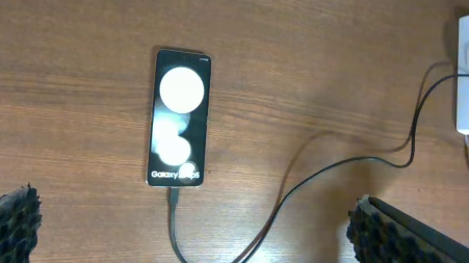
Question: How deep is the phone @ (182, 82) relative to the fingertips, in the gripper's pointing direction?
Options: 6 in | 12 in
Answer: 12 in

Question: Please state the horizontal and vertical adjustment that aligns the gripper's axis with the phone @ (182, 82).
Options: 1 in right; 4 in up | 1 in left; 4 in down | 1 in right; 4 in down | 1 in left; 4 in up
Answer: 1 in left; 4 in down

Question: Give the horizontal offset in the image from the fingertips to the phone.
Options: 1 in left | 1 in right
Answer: 1 in left

